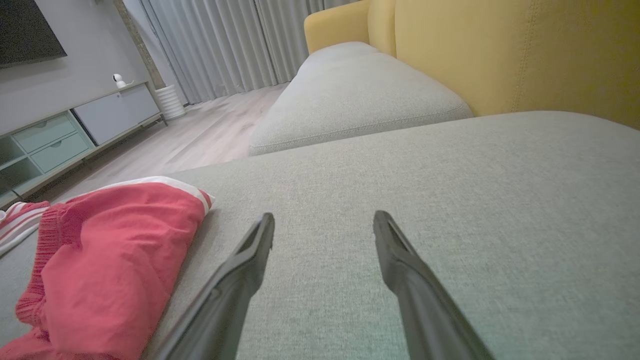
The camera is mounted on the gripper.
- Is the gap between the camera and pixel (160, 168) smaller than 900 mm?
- no
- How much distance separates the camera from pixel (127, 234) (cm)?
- 19.8 cm.
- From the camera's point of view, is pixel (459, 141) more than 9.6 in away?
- yes
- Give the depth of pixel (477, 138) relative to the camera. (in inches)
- Around 12.1 in.
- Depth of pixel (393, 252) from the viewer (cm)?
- It's 8.4 cm away.
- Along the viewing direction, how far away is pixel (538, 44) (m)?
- 0.398 m or so.
